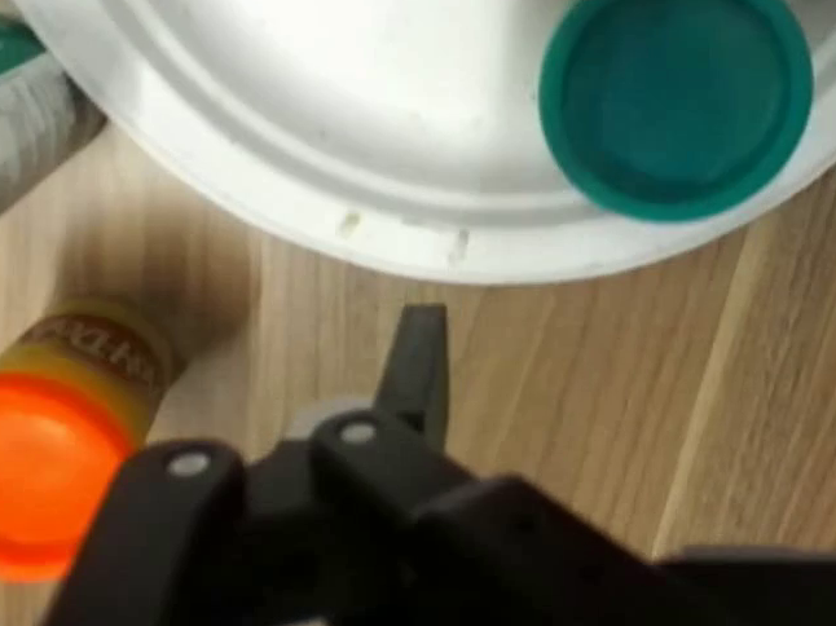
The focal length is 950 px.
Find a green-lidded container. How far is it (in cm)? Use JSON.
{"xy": [676, 88], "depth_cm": 17.5}
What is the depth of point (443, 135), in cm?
23.1
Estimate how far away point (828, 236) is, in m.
0.250
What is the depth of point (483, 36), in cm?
22.3
